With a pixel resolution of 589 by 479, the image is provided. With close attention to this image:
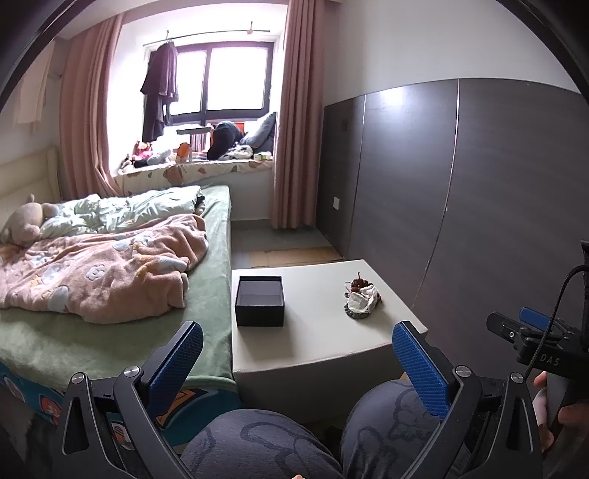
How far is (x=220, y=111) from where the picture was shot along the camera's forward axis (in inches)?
88.54

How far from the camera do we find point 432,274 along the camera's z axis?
2.698 feet

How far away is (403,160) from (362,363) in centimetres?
92.0

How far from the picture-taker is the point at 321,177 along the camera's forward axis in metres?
1.93

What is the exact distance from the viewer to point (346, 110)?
4.426 feet

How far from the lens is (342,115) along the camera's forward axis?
55.77 inches

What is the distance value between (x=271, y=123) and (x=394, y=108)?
4.426ft

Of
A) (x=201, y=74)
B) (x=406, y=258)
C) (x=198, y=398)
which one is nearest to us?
(x=198, y=398)

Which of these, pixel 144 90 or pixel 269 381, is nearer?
pixel 269 381

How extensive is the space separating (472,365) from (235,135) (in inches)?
99.78

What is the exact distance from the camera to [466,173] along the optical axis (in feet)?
1.97

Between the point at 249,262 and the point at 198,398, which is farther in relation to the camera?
the point at 249,262

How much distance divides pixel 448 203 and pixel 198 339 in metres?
0.91

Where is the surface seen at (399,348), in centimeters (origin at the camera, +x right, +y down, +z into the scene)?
(5.1, 4.5, 9.8)

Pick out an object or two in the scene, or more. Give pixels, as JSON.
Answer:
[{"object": "window", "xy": [221, 83]}]

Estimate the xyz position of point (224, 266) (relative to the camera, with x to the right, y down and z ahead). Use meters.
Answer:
(-0.226, 0.030, 0.688)

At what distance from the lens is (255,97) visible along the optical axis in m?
2.28

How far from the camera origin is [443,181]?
717mm
